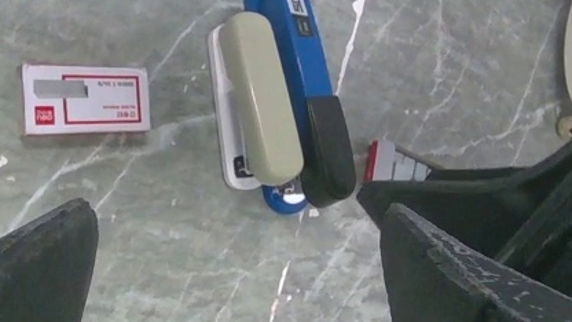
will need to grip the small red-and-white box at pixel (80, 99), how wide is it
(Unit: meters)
around 0.036 m
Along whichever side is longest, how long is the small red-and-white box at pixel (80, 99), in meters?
around 0.066 m
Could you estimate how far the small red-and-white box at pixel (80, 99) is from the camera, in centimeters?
around 32.1 cm
